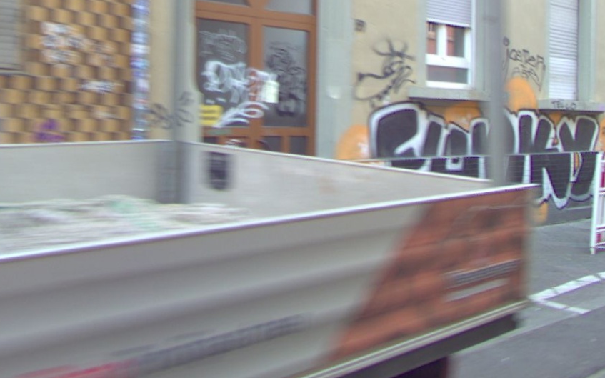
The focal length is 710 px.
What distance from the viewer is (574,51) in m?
11.4

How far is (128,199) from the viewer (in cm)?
376

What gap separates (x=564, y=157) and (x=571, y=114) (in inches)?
35.2

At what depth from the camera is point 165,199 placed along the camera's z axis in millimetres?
3899

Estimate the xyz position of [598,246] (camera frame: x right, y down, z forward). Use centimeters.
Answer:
(318, 57, 839)

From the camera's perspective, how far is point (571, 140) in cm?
1103

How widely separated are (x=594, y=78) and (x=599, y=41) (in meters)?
0.56

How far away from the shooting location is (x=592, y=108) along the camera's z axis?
36.7 feet

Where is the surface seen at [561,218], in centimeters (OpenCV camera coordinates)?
(354, 35, 1058)

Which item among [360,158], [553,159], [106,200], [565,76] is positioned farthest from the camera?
[565,76]

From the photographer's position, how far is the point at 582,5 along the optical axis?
37.5ft

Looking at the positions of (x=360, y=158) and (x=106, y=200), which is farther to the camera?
(x=106, y=200)

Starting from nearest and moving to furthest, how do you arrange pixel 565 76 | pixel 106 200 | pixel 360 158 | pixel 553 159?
pixel 360 158, pixel 106 200, pixel 553 159, pixel 565 76

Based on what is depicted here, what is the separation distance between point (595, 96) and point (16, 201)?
1013 centimetres

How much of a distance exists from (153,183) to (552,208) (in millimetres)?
7800

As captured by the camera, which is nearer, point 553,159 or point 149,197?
point 149,197

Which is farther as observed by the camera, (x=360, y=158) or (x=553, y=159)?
(x=553, y=159)

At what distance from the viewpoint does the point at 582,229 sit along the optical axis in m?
10.2

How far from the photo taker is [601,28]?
37.7ft

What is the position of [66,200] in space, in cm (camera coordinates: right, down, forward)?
(-121, 6, 349)

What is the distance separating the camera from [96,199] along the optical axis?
3.62 meters

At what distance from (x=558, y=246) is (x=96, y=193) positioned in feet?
20.9

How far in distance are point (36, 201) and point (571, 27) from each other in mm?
9820
